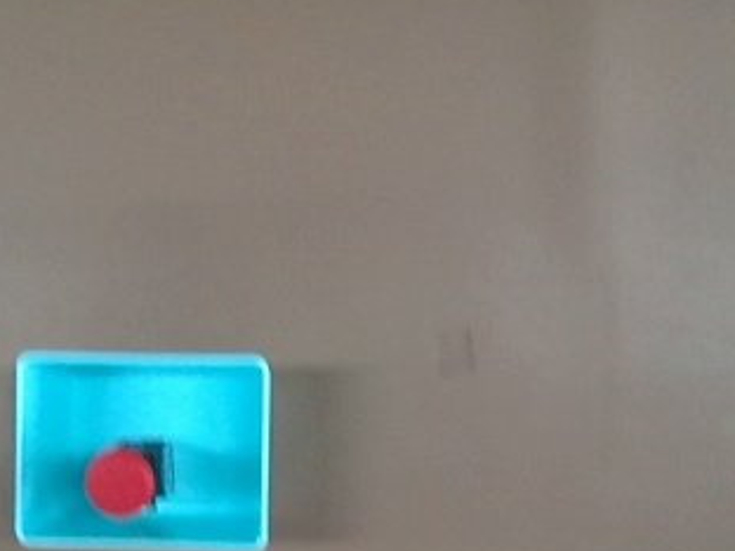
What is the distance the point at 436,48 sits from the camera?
1.949 ft

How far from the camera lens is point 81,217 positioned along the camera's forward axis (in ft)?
1.900

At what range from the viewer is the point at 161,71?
0.589 metres

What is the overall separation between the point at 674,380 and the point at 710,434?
4.0 centimetres

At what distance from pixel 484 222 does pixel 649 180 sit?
0.344ft

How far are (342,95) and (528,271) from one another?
0.529 feet

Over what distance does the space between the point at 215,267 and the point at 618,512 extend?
29.5 centimetres

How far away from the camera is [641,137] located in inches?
23.26

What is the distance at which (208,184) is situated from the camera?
583 mm

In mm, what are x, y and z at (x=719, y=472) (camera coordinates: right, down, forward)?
(218, 123, 572)

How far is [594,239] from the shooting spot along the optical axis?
1.917 feet

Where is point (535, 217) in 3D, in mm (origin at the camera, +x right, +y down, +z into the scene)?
(104, -35, 585)

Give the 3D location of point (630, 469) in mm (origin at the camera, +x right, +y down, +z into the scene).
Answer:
(163, 121, 571)

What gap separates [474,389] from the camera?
0.574 meters

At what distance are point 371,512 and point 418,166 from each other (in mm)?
219

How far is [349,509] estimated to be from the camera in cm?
56.5

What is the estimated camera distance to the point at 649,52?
596 mm

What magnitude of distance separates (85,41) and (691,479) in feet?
1.548
